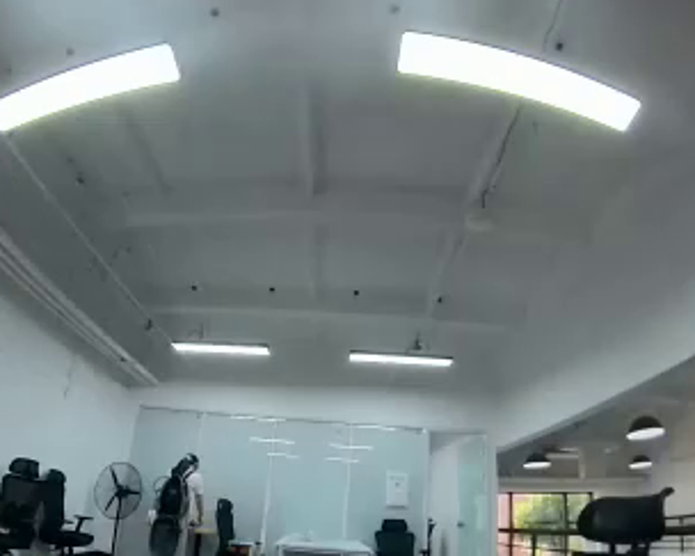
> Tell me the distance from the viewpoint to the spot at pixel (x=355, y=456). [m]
4.19
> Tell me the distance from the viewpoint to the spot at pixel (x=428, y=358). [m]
3.77
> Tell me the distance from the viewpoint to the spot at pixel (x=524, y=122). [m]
2.63
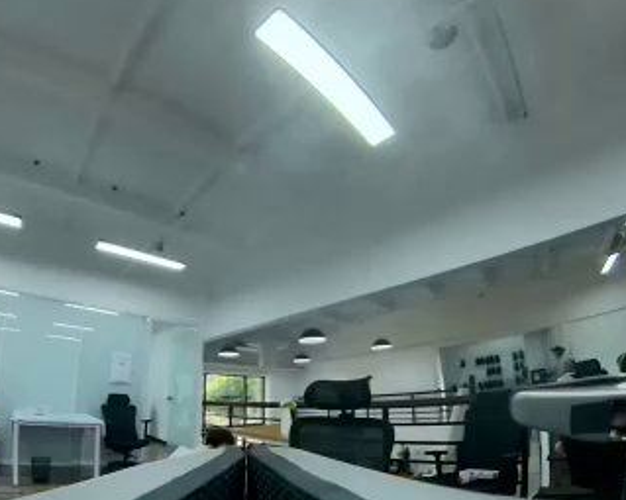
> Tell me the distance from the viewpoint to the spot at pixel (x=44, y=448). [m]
2.16
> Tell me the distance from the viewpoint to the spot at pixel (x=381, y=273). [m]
3.29
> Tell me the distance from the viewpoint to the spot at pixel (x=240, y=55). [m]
2.40
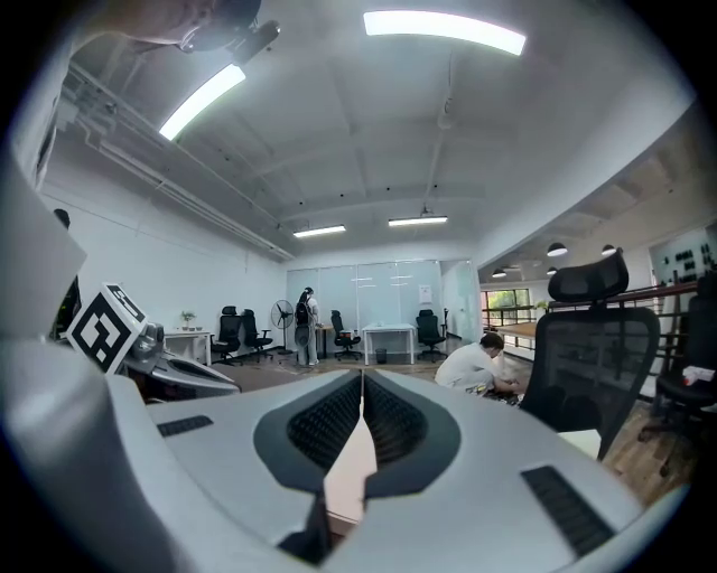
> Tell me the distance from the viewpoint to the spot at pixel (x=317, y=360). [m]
3.34
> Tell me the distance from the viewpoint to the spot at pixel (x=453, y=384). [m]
1.28
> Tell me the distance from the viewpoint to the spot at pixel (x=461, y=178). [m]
2.94
